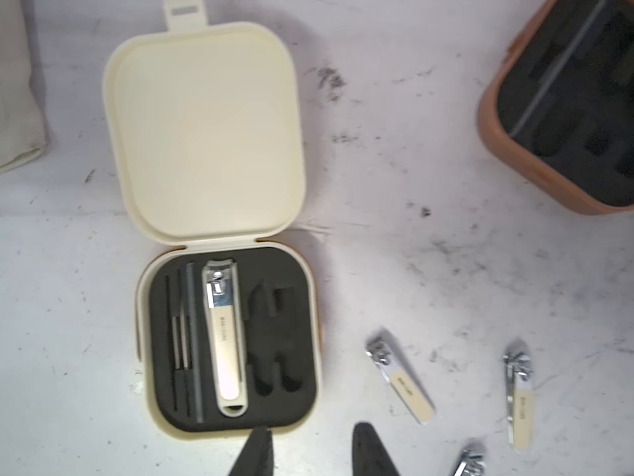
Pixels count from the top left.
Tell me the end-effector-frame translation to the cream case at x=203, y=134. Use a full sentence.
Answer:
The displacement from the fingertips to the cream case at x=203, y=134 in the end-effector frame is 6.3 cm left, 5.7 cm up and 14.1 cm forward.
